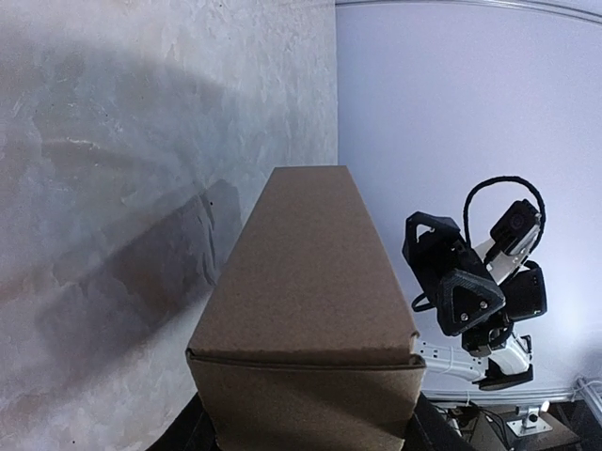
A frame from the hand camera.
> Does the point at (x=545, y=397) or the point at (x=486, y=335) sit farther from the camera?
The point at (x=545, y=397)
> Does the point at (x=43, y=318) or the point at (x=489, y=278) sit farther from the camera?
The point at (x=489, y=278)
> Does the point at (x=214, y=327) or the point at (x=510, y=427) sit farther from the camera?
The point at (x=510, y=427)
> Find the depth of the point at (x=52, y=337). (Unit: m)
0.111 meters
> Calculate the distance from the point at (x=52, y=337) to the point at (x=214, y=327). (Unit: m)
0.103 meters
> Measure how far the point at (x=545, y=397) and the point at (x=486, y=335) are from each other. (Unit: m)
0.631 meters
